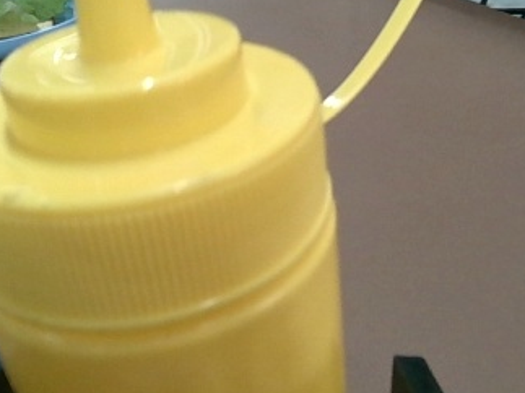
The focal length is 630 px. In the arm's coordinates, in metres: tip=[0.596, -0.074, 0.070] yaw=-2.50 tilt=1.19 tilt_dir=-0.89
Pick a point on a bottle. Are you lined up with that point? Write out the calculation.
Bottle: at (137, 185)
Spot straight below the gripper: below the picture
Gap right in the picture ~ 0.005 m
Gap up in the picture ~ -0.046 m (measured parallel to the ground, though from here the point appears above the landing spot)
Picture right, in the arm's axes = (cos(yaw), sin(yaw)) = (cos(-2.50), sin(-2.50)) = (-0.801, -0.598)
Picture up, in the arm's axes = (-sin(yaw), cos(yaw)) = (0.598, -0.801)
Move = gap right * picture right + gap up * picture up = 0.005 * (-0.801, -0.598) + (-0.046) * (0.598, -0.801) = (-0.032, 0.034) m
New position = tip + move = (0.596, -0.074) + (-0.032, 0.034) = (0.564, -0.040) m
Length of the move = sqrt((-0.032)**2 + 0.034**2) = 0.047 m
Lined up (within 0.02 m)? 0.047 >= 0.02, so no
